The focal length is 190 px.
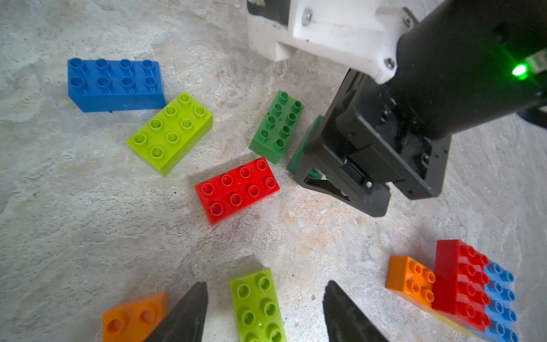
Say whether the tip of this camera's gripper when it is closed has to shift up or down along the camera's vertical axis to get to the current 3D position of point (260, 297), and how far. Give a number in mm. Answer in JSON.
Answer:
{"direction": "down", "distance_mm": 27}

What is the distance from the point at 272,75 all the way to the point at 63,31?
19.4 cm

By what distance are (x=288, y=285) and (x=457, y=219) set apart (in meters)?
0.229

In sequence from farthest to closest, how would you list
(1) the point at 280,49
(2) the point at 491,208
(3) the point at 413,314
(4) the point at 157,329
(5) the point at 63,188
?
(2) the point at 491,208, (3) the point at 413,314, (5) the point at 63,188, (1) the point at 280,49, (4) the point at 157,329

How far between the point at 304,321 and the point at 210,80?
0.223 m

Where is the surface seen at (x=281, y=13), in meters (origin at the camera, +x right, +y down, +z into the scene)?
(0.008, -0.075, 0.092)

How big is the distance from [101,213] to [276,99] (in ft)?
0.553

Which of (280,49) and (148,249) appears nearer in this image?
(280,49)

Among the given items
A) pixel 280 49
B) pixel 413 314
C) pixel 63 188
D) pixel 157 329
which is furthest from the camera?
pixel 413 314

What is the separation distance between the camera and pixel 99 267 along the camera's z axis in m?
0.129

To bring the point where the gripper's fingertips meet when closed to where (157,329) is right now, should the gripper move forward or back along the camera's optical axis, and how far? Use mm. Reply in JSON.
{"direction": "back", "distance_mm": 31}

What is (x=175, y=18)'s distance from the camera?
0.206 m

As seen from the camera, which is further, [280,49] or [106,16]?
[106,16]

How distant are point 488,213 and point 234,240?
33.1 centimetres

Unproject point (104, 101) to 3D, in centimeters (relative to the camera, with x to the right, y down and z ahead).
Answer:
(-12.6, -5.7, 14.9)

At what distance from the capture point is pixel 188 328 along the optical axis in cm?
7.2

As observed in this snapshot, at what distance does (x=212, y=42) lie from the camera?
0.688 feet

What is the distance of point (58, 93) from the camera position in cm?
15.3

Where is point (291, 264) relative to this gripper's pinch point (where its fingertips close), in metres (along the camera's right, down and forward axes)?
(0.022, 0.018, 0.068)

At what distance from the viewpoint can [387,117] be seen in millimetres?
104

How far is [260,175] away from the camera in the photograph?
15.9cm

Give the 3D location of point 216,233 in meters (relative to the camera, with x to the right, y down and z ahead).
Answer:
(-0.040, 0.041, 0.155)

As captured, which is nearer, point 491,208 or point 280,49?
point 280,49

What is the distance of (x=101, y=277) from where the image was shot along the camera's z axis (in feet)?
0.421

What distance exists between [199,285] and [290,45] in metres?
0.122

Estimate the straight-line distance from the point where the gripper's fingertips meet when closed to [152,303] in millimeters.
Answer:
76

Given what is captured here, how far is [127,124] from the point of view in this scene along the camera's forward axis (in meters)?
0.160
